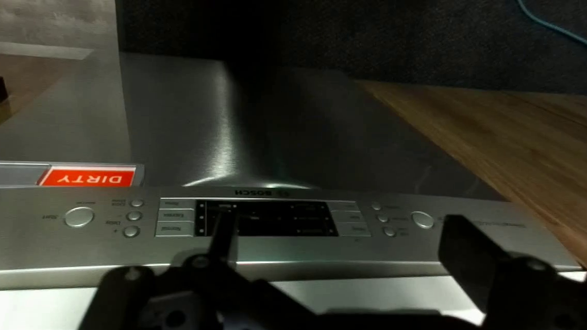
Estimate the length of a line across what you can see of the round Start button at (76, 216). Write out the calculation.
Actual size ≈ 2.2 cm
Opposite edges: (64, 216), (93, 216)
Size in pixels = 93 - 64 = 29 px
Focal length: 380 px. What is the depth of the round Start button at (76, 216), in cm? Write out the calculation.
Depth = focal length × actual size / size in pixels = 380 × 2.2 / 29 = 28.8 cm
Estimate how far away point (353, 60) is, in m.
1.003
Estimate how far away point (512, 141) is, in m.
0.649
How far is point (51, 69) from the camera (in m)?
0.721
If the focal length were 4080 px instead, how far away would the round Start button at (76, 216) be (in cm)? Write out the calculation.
Depth = focal length × actual size / size in pixels = 4080 × 2.2 / 29 = 309.5 cm
